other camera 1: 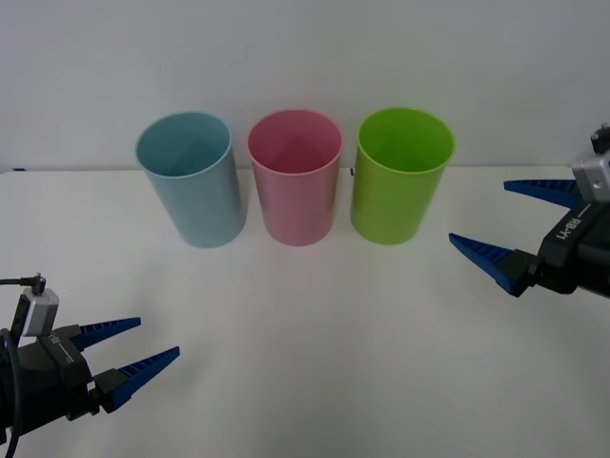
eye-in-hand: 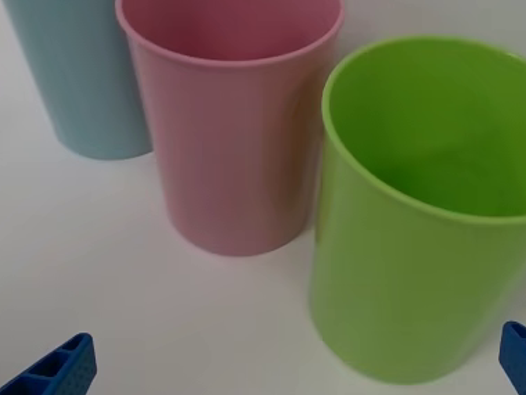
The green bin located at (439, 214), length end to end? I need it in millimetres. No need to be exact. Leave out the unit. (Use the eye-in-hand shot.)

257

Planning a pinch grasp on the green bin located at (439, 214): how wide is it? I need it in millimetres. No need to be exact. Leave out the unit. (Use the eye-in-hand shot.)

142

